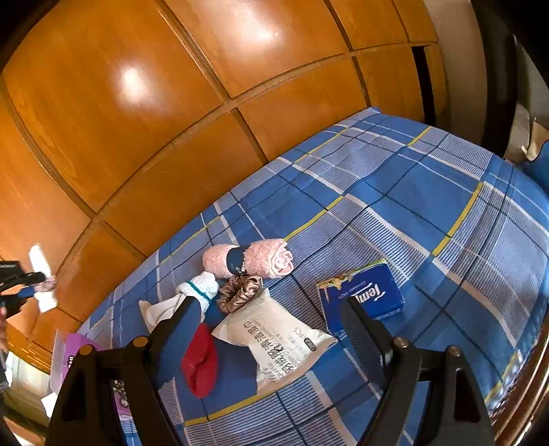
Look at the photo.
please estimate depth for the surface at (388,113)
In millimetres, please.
536 millimetres

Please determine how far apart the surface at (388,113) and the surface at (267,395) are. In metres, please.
0.801 metres

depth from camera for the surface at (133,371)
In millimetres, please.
52 millimetres

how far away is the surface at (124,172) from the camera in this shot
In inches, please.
13.8 inches

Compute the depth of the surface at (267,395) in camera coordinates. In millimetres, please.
170 millimetres

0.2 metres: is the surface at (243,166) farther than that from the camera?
Yes

